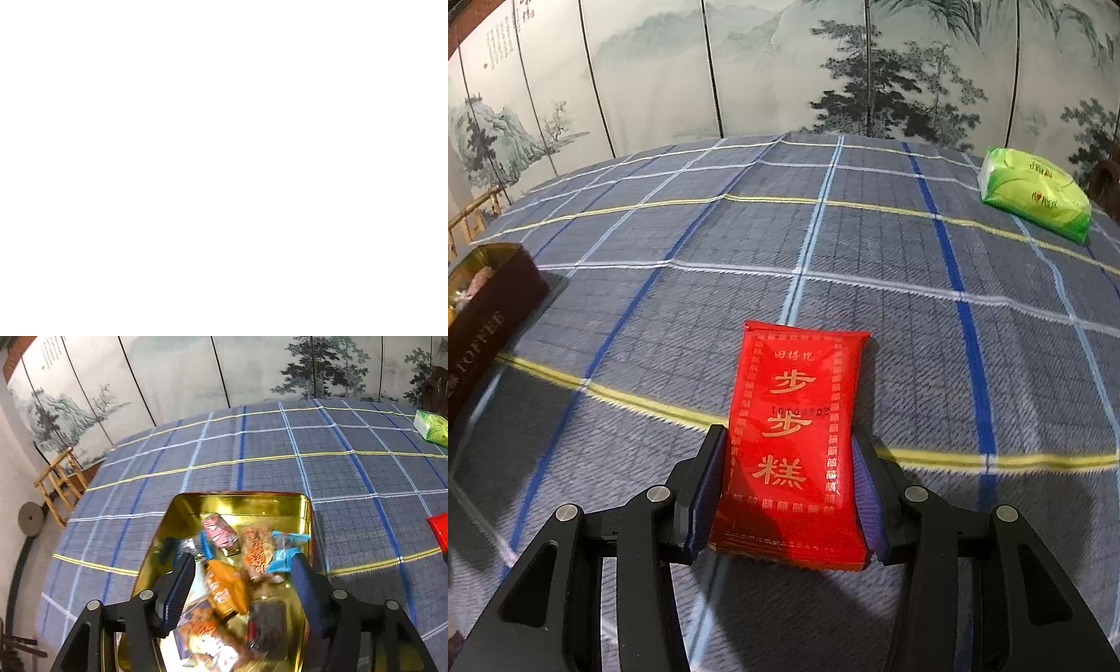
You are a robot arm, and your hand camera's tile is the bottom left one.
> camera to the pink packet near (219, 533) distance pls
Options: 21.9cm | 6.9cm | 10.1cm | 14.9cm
21.9cm
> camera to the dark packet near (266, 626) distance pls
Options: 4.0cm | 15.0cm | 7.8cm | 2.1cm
15.0cm
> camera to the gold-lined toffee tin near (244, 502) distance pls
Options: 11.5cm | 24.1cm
24.1cm
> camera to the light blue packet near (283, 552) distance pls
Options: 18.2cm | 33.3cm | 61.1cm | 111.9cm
18.2cm
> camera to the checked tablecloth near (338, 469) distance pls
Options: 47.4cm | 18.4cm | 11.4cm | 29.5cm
29.5cm
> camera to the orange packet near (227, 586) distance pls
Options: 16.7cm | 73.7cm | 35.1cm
16.7cm
